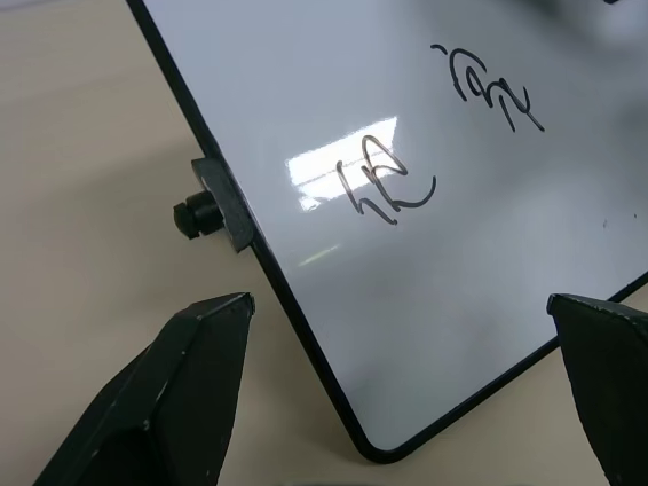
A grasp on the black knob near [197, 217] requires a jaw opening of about 1.5 cm.
